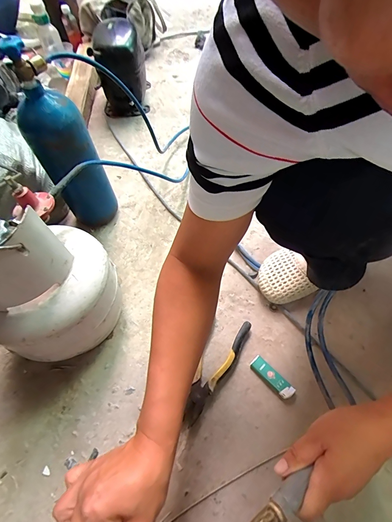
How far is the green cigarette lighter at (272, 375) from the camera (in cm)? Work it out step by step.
Opposite edges: (253, 359), (292, 397)
Physical size ≈ 9.3 cm
Size in pixels = √((292 - 253)² + (397 - 359)²) = 54 px
Focal length ≈ 290 px
Distance from the camera = focal length · physical size / size in pixels = 290 · 9.3 / 54 = 49.9 cm
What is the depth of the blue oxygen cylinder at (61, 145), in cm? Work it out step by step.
Opposite edges: (25, 84), (112, 219)
Physical size ≈ 32.6 cm
Size in pixels = √((112 - 25)² + (219 - 84)²) = 161 px
Distance from the camera = focal length · physical size / size in pixels = 290 · 32.6 / 161 = 58.7 cm
